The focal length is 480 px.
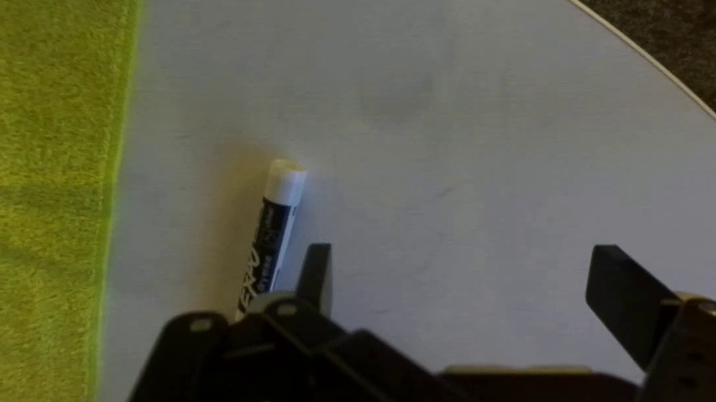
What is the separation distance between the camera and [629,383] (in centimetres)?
9.3

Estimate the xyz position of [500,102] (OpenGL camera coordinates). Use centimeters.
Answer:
(6.9, 4.8, -23.1)

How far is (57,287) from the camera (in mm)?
273

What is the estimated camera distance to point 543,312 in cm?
26.2

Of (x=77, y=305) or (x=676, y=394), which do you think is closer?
(x=676, y=394)

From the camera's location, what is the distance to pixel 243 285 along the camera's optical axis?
0.256m

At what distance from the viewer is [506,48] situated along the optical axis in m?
0.223

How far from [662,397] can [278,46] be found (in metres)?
0.206

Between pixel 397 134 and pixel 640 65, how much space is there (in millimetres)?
117

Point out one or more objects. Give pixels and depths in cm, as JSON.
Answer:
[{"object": "marker", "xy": [270, 241], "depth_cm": 24.1}, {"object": "towel", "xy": [27, 184], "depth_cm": 25.5}, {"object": "table", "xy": [447, 85], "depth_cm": 23.0}]

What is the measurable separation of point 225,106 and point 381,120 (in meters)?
0.078

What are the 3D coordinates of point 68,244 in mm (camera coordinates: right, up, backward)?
(-156, -23, -265)

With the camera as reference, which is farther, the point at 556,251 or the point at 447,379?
the point at 556,251

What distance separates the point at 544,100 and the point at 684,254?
111 mm

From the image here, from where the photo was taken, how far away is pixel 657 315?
4.82 inches

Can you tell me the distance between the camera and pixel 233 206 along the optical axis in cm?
25.6

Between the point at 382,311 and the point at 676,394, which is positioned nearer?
the point at 676,394

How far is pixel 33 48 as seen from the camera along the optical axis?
236 millimetres
